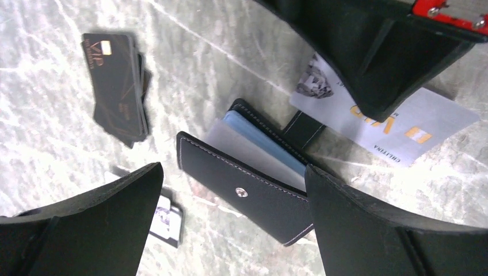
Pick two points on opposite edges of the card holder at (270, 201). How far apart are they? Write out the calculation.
Real size ≈ 11.2 cm
Edges: (178, 133), (309, 230)
Size in the image = sqrt((309 - 178)^2 + (230 - 133)^2) = 163 px
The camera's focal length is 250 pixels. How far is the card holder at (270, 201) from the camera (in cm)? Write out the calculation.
Distance from the camera = focal length * real size / size in the image = 250 * 11.2 / 163 = 17.2 cm
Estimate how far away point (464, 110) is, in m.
0.136
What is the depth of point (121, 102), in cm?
22.4
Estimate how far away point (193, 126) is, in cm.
21.2
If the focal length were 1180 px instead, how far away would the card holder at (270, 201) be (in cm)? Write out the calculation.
Distance from the camera = focal length * real size / size in the image = 1180 * 11.2 / 163 = 81.1 cm
